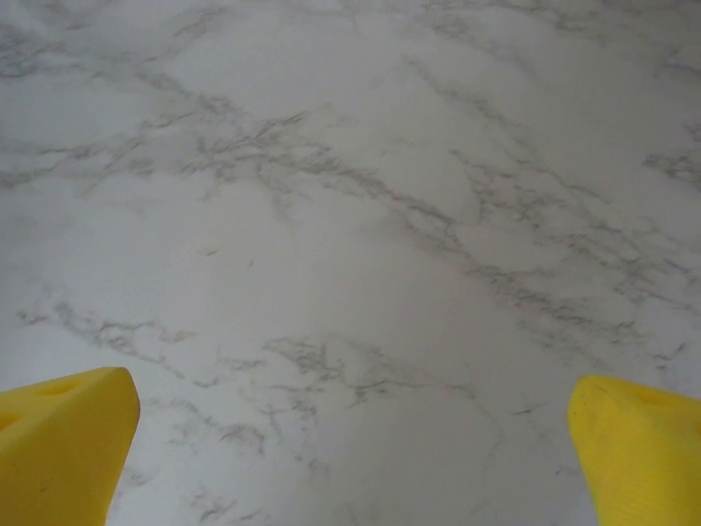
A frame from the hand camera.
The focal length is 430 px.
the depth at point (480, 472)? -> 0.253 m
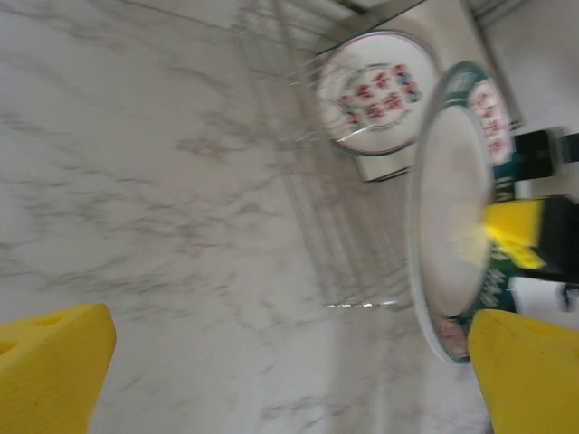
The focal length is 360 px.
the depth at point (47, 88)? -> 0.287 m
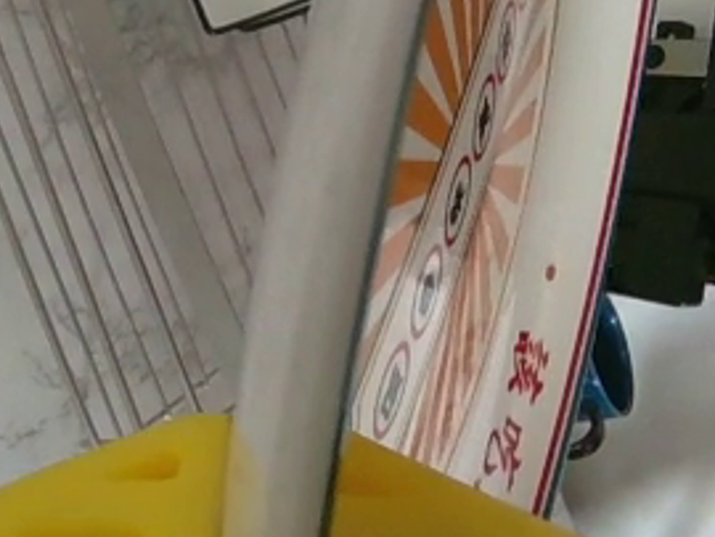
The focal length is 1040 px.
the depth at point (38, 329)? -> 0.380 m
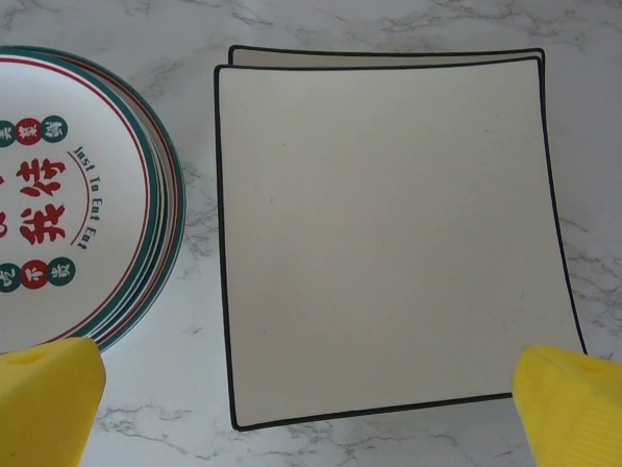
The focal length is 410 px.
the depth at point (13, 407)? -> 0.068 m
